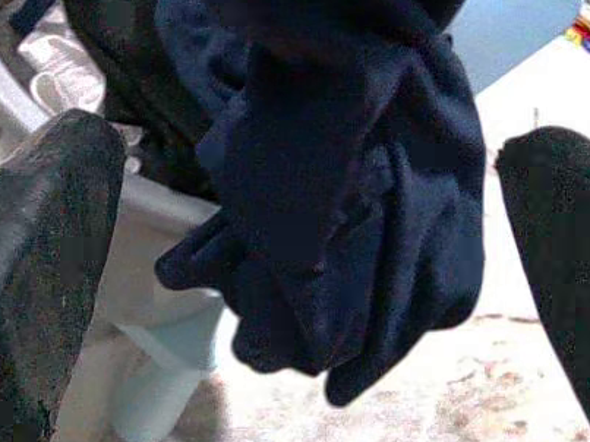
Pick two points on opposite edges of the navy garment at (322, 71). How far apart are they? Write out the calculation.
Actual span: about 12.9 cm
Edges: (166, 41), (472, 101)
Apparent span = sqrt((472 - 166)^2 + (101 - 41)^2) = 312 px
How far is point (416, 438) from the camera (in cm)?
87.5
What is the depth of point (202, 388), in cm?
78.8
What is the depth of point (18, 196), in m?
0.070
